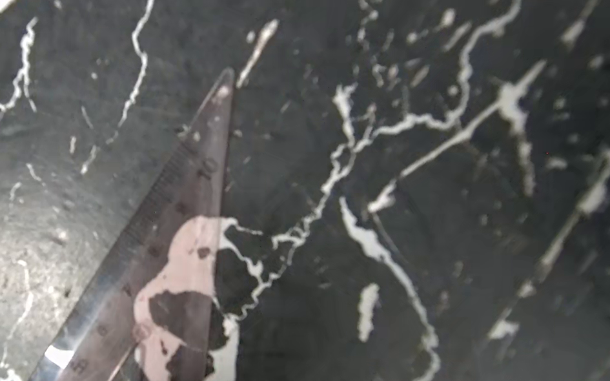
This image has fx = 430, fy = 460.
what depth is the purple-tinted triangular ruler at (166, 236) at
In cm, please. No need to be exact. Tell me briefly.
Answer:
Somewhere near 8 cm.
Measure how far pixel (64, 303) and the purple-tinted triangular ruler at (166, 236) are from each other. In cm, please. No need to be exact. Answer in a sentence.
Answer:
It comes to 3 cm.
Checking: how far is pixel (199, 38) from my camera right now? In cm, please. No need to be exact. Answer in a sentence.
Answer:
It's 8 cm away.
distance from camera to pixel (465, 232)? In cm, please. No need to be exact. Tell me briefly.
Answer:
Roughly 10 cm.
